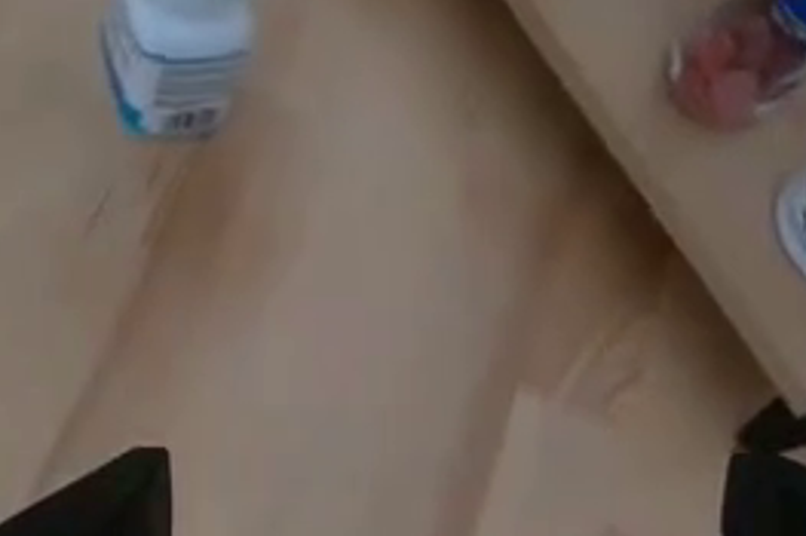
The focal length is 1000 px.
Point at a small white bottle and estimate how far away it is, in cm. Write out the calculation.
Location: (182, 13)
Edge pixels: (114, 3), (246, 3)
Size in the image = 246 - 114 = 132 px
Physical size ~ 3.8 cm
Distance = focal length * physical size / size in the image = 1000 * 3.8 / 132 = 28.8 cm
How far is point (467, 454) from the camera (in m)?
0.35
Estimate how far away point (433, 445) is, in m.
0.35
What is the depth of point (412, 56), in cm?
39.2
